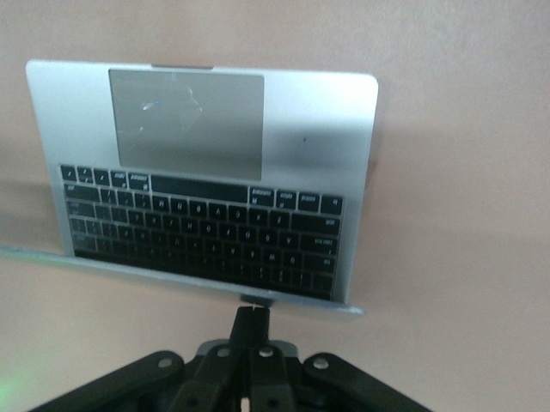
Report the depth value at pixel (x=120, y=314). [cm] That's 37.2 cm.
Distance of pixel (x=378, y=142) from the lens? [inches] The depth is 10.0 in.
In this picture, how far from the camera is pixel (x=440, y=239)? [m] That's 0.270 m.
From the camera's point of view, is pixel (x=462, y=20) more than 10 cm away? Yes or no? yes
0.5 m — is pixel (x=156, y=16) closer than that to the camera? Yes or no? yes
